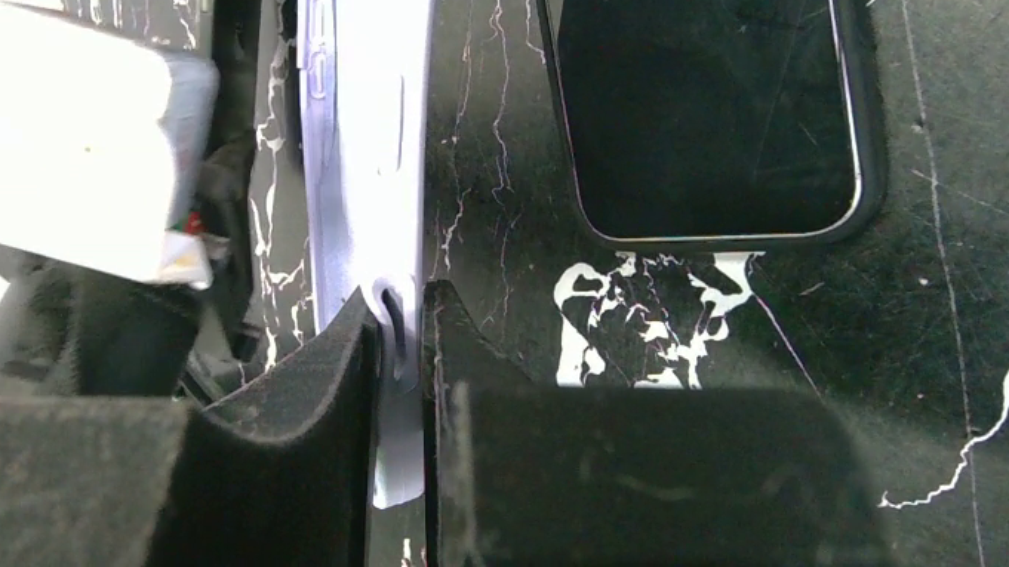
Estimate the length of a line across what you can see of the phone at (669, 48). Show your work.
Real size ≈ 7.5 cm
Edges: (549, 63), (866, 25)
Size in the image = √((866 - 549)² + (63 - 25)²) = 319 px
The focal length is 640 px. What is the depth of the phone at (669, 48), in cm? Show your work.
Depth = focal length × real size / size in the image = 640 × 7.5 / 319 = 15.0 cm
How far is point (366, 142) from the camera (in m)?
0.15
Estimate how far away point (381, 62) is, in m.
0.14
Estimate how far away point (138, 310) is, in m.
0.19
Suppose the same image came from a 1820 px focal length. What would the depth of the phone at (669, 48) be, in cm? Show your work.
Depth = focal length × real size / size in the image = 1820 × 7.5 / 319 = 42.8 cm
